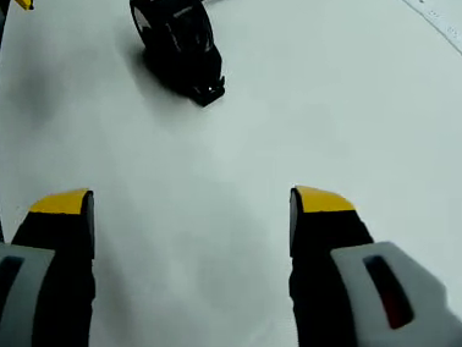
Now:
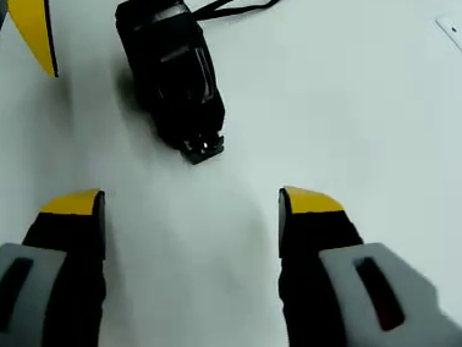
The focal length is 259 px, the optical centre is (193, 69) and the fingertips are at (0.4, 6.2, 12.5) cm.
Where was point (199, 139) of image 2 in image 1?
[205, 85]
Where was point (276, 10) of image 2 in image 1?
out of view
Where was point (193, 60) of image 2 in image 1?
[198, 14]
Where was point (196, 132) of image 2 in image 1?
[201, 80]
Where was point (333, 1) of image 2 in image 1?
out of view
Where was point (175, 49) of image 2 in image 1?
[183, 8]
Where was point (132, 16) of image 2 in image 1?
out of view
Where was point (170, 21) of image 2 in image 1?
out of view
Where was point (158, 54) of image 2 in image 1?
[171, 12]
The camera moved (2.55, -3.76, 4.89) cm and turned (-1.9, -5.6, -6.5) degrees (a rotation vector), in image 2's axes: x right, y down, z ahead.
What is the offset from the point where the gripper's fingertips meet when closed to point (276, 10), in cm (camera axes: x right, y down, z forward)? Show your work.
In image 1: out of view, so can't triangulate
Depth by eye: about 26.2 cm
Right of the camera: about 8.9 cm
Down from the camera: about -6.4 cm
Offset = (right, down, depth) - fingertips = (8.9, -6.4, 26.2) - (0.4, 6.2, 12.5) = (8.5, -12.6, 13.7) cm
Between the fingers? no
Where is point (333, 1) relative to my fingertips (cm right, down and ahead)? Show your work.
In image 1: out of view, so can't triangulate
Depth by eye: about 26.4 cm
Right of the camera: about 16.3 cm
Down from the camera: about -8.0 cm
Offset = (right, down, depth) - fingertips = (16.3, -8.0, 26.4) - (0.4, 6.2, 12.5) = (15.9, -14.2, 13.9) cm
Between the fingers? no
